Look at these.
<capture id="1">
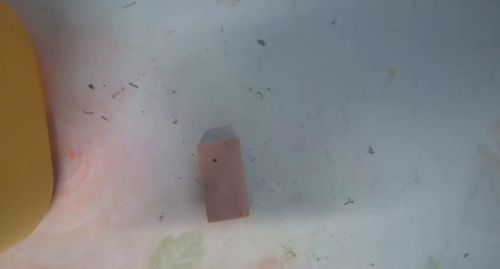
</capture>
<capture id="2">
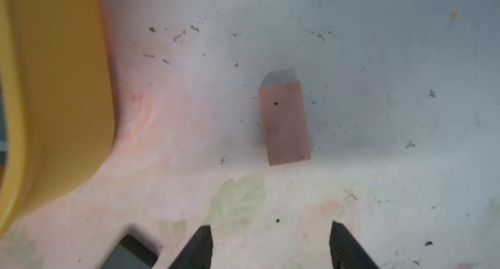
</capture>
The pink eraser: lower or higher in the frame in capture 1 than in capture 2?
lower
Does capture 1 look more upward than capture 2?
yes
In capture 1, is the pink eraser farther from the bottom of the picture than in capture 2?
no
